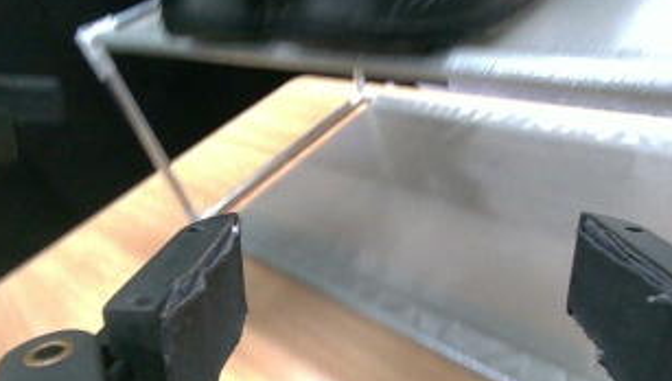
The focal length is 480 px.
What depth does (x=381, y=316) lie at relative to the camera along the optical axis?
326mm

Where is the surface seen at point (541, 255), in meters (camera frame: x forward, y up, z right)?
(0.325, -0.045, 0.145)

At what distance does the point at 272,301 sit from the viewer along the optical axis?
373mm

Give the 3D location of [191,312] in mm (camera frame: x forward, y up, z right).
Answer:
(72, -18, -22)

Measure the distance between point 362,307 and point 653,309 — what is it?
0.278 metres

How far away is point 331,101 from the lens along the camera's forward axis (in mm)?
621

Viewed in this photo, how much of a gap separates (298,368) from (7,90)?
0.804 feet

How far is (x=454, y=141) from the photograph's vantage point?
466mm

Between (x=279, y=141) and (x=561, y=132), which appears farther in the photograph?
(x=279, y=141)

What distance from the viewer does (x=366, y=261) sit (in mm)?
373

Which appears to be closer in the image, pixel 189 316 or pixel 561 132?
pixel 189 316

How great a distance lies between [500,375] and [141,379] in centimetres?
24.8

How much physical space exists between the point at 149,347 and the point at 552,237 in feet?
1.067

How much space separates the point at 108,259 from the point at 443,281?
344 mm

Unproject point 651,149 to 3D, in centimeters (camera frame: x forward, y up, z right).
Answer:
(37.2, 3.3, 25.7)

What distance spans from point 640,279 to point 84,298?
48.1 centimetres

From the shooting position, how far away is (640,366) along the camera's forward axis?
0.073 metres

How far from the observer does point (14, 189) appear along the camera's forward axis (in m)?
1.216

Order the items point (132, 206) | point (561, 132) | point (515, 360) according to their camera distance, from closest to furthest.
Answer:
point (515, 360) → point (561, 132) → point (132, 206)

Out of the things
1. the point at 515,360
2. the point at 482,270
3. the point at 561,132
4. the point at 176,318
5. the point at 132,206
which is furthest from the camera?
the point at 132,206

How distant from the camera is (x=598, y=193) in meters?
0.354

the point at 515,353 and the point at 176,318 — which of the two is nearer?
the point at 176,318

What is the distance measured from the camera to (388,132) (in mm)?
516
